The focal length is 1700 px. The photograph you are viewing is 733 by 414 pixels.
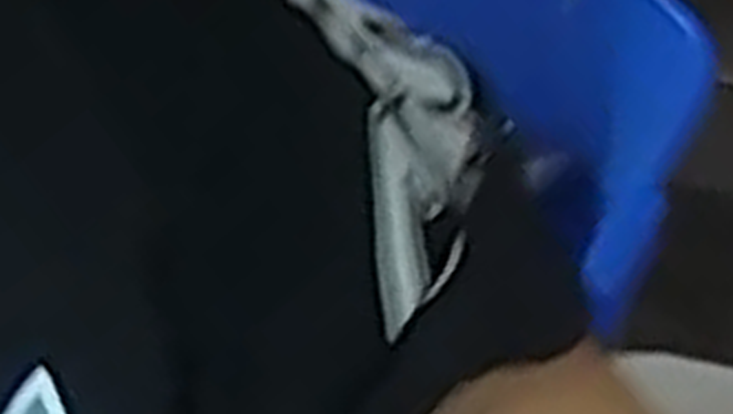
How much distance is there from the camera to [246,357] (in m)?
0.320

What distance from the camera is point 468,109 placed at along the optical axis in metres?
0.398

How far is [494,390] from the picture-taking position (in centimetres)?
35.7

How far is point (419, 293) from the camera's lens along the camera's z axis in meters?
0.352

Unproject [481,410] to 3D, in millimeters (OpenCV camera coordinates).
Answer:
(24, 42, 353)

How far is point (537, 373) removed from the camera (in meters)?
0.360

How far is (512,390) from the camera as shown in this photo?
35.6cm

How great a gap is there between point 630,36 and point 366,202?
1.919 ft

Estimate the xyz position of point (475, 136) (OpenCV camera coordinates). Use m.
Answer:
(0.025, -0.017, 0.395)

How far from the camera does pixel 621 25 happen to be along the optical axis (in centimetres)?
90.5

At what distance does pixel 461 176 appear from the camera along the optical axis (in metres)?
0.389

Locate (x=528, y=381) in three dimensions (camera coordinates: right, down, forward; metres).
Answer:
(0.034, 0.037, 0.357)

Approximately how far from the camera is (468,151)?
0.393m
